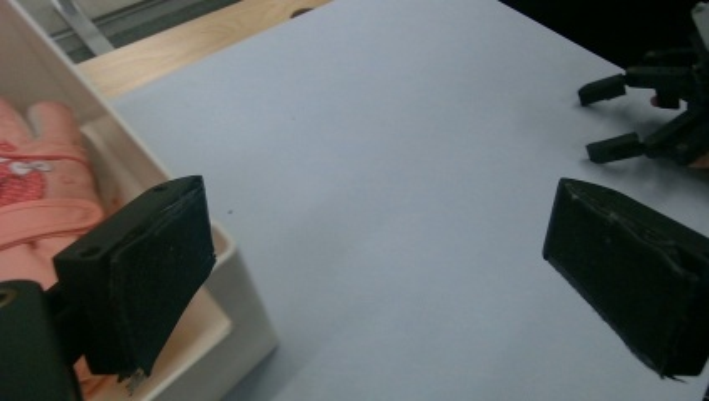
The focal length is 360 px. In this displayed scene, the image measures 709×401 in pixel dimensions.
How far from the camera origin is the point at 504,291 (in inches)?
10.85

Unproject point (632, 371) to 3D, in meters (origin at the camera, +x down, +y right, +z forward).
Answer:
(0.120, 0.195, 0.252)

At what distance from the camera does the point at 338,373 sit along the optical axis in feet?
0.76

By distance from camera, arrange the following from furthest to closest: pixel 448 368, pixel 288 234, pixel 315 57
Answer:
pixel 315 57
pixel 288 234
pixel 448 368

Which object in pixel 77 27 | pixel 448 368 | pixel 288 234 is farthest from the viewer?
pixel 77 27

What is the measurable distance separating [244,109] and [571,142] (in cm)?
33.1

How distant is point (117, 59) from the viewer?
396 millimetres

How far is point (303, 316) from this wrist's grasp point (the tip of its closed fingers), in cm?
16.5

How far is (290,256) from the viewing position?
27.3cm

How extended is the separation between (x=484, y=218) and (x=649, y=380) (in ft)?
0.51

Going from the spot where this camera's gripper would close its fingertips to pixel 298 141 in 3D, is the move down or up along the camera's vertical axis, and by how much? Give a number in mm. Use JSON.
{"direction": "up", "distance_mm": 57}

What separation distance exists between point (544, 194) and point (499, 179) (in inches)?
1.67

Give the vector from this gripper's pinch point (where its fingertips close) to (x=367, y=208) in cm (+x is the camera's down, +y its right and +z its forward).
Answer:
(0.4, 0.0, 19.2)

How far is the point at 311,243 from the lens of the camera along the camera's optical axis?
11.05 inches

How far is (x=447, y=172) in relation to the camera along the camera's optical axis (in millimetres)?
332

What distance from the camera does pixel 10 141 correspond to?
211 mm

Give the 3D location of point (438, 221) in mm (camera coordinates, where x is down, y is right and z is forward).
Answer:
(17, 70, 303)

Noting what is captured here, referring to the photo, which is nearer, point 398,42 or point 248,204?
point 248,204

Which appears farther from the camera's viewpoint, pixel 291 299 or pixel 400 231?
pixel 400 231

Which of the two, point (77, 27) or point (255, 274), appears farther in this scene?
point (77, 27)

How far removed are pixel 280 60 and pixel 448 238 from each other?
10.35 inches

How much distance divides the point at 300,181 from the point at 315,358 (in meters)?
0.14

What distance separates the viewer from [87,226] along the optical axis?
188 mm

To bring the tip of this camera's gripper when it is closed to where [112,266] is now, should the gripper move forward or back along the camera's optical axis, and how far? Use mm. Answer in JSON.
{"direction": "back", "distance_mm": 53}

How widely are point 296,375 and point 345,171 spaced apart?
0.550ft

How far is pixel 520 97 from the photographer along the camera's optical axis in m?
0.40

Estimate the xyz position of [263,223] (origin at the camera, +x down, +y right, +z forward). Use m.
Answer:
(0.017, -0.072, 0.286)
